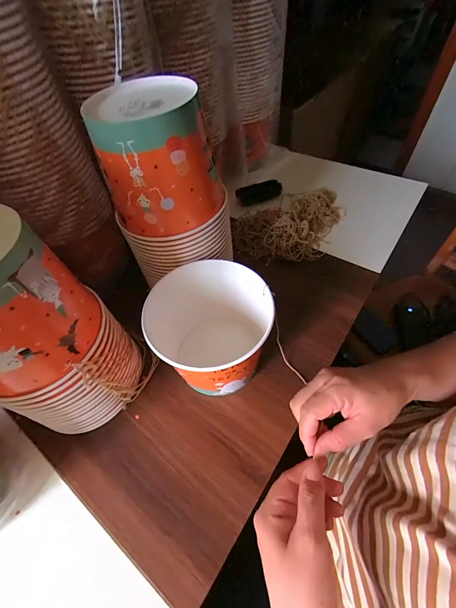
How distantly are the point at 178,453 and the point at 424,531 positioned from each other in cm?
27.2

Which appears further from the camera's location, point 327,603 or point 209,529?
point 209,529

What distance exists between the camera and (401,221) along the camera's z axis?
85.3 centimetres

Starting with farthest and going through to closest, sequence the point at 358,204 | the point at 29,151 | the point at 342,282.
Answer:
the point at 358,204
the point at 342,282
the point at 29,151

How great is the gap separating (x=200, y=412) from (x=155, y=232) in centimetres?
26.1

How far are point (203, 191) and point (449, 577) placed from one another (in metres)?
0.406

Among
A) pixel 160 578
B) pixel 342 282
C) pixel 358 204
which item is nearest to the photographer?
pixel 160 578

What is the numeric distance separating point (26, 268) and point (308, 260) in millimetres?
464

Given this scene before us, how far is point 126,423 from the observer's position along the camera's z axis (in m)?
0.403

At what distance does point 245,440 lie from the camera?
378 millimetres

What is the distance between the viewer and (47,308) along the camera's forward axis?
0.855 feet

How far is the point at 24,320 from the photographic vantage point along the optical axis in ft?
0.806

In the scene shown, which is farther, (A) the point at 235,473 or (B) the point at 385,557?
(A) the point at 235,473

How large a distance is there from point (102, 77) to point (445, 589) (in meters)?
0.622

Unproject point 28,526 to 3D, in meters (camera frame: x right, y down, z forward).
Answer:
(-0.358, 0.400, 0.500)

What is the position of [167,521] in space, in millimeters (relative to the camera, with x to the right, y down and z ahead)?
(-72, 259, 332)

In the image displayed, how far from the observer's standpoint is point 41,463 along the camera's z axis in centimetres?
39.8

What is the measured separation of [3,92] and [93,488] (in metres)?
0.473

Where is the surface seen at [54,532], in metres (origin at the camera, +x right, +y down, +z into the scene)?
(-0.316, 0.415, 0.507)

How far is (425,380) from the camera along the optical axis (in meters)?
0.283

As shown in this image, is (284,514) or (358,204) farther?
(358,204)

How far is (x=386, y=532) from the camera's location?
0.830 ft

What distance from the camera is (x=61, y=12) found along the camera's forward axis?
1.071ft
